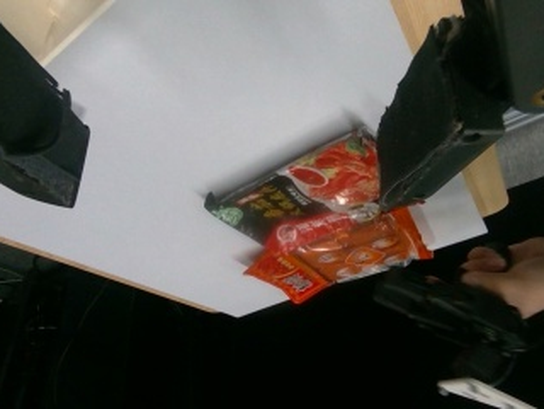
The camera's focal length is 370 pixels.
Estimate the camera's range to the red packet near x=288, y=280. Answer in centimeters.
Close to 62.5 cm.
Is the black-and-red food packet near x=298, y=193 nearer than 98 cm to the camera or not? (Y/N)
Y
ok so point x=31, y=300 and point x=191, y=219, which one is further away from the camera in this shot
Looks like point x=31, y=300.
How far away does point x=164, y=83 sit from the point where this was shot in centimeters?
It's roughly 30.3 cm from the lens.
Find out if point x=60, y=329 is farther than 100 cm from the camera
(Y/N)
Y
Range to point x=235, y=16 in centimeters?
That's 26.4 cm.
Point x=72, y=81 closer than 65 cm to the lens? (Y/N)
Y
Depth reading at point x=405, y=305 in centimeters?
Approximately 39.6 cm.
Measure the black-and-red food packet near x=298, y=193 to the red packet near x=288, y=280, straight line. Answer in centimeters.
26.0 cm
